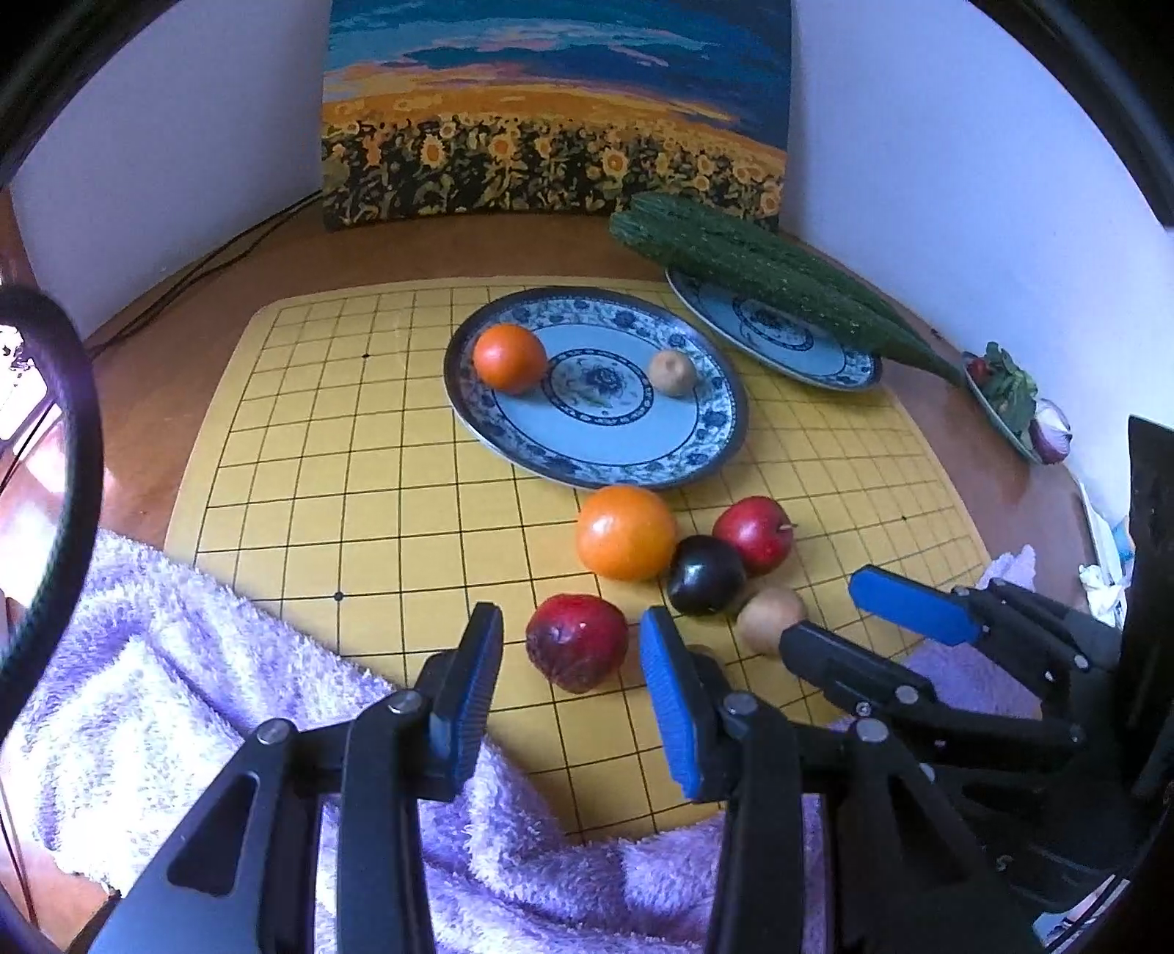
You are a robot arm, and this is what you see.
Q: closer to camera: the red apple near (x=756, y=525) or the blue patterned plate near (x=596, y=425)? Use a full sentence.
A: Of the two, the red apple near (x=756, y=525) and the blue patterned plate near (x=596, y=425), the one nearest the camera is the red apple.
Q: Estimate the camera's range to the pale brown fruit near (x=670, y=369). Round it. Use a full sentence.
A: From the look of it, the pale brown fruit near (x=670, y=369) is 20 cm from the camera.
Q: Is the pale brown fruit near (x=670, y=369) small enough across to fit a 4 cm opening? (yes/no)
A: yes
